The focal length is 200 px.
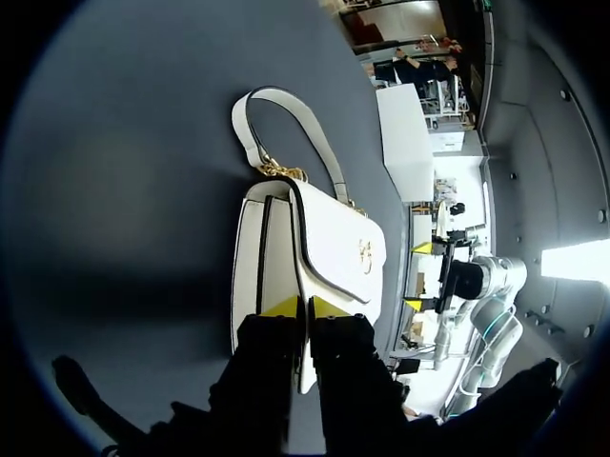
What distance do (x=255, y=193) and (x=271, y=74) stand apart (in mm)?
136

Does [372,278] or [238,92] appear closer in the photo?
[238,92]

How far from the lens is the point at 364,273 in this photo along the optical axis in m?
0.164

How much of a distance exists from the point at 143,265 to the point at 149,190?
41 mm

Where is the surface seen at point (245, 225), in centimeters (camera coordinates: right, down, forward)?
(-4.2, -0.1, 13.9)

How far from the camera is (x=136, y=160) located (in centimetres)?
7.8

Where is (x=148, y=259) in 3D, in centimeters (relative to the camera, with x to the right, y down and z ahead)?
(-8.7, 1.8, 8.6)

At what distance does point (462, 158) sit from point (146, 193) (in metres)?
5.748

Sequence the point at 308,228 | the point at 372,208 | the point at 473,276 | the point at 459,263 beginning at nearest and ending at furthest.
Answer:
the point at 308,228
the point at 473,276
the point at 459,263
the point at 372,208

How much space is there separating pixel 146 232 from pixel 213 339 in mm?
86

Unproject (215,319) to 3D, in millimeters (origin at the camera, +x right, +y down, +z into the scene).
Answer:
(-62, 65, 121)

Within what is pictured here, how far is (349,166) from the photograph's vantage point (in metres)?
0.315

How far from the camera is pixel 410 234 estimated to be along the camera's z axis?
1.238 metres

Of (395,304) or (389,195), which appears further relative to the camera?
(395,304)

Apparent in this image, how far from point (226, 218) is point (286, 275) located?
0.188ft

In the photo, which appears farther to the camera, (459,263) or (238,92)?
(459,263)

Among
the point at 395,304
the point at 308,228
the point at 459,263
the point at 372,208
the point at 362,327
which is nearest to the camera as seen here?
the point at 362,327

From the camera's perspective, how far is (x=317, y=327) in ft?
0.264

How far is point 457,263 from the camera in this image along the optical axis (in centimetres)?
29.5

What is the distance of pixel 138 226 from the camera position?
0.082 meters

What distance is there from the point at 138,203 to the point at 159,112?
0.057 metres

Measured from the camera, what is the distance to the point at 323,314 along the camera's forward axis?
0.295 feet

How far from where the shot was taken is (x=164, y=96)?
84 millimetres
